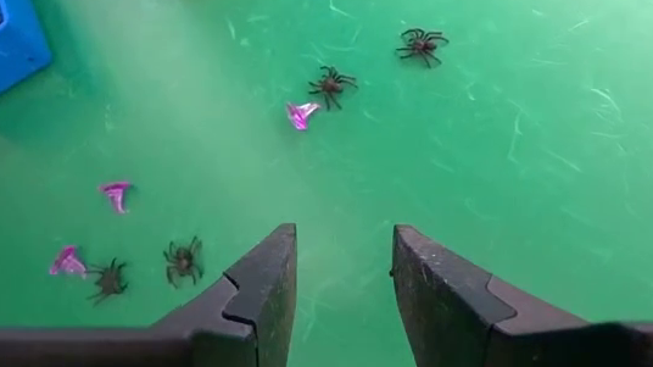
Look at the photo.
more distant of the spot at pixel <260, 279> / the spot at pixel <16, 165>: The spot at pixel <16, 165>
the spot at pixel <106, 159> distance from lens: 0.294 meters
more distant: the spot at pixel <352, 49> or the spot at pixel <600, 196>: The spot at pixel <352, 49>
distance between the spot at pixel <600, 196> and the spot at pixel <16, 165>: 0.413 meters
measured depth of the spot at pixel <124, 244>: 0.273 meters
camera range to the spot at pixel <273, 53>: 0.296 meters
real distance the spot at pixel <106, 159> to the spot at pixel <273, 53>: 0.150 meters
